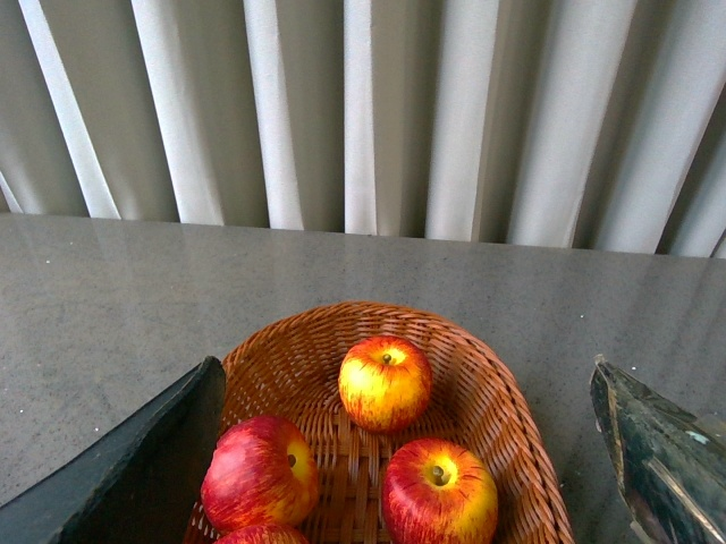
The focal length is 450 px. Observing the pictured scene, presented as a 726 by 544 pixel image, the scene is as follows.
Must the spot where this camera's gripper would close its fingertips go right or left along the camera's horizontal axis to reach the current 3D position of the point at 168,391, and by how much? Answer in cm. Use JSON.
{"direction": "left", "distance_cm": 4.5}

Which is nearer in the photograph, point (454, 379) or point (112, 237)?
point (454, 379)

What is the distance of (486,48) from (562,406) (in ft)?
1.364

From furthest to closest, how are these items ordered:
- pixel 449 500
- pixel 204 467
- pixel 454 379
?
pixel 454 379
pixel 449 500
pixel 204 467

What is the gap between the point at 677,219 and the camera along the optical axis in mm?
671

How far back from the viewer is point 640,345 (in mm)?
483

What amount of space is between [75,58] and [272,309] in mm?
422

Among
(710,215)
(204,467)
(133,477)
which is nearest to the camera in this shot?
(133,477)

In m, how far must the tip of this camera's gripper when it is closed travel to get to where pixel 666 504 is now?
0.053

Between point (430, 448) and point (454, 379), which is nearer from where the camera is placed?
point (430, 448)

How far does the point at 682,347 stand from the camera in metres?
0.480

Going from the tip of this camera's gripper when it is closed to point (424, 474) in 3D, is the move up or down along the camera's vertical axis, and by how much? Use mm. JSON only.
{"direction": "down", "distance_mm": 96}

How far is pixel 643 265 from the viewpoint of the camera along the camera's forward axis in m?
0.630

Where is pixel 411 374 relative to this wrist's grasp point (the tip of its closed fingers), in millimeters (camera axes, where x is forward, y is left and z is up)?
(236, -28, -50)

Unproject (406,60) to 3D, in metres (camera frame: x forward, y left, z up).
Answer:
(0.572, -0.057, 0.277)

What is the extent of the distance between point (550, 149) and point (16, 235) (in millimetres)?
822

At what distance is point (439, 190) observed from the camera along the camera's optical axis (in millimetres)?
666

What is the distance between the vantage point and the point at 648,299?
1.826 ft

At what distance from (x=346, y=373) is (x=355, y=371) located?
10 millimetres

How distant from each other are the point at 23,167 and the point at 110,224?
153 millimetres

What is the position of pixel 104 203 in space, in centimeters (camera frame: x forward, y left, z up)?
(73.7, 42.2, 12.4)

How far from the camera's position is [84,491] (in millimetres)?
62

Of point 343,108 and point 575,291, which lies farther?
point 343,108

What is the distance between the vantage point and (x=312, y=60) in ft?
1.915

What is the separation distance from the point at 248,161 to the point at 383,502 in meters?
0.566

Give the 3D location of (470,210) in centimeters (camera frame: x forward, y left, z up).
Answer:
(66.8, -15.9, 10.1)

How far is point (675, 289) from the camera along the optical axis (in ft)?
1.893
